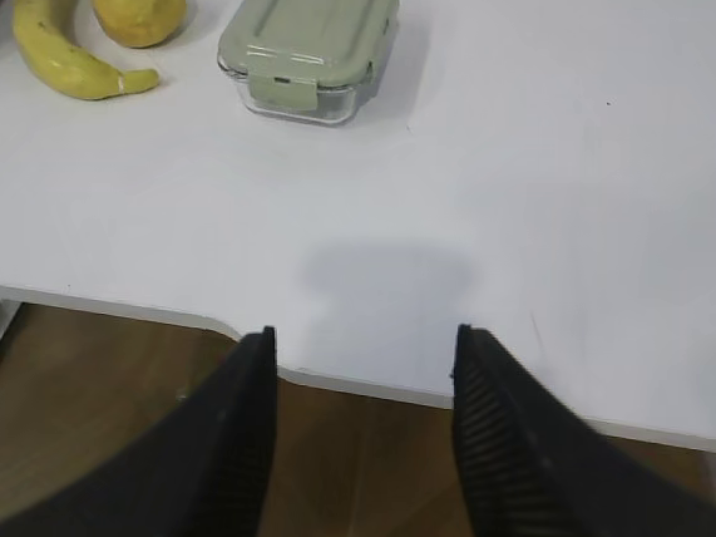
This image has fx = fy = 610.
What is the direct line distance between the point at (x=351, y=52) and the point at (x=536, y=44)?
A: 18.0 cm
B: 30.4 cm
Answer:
A
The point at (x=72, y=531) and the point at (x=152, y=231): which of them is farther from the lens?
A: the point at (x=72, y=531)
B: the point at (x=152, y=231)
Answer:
B
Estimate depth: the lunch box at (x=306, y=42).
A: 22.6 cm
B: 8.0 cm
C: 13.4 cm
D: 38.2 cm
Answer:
D
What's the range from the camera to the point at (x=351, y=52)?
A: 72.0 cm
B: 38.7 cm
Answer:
B
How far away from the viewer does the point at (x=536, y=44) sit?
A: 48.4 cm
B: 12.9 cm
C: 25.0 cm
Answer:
A
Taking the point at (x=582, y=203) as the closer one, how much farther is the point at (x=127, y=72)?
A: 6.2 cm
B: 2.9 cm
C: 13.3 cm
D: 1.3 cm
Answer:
A
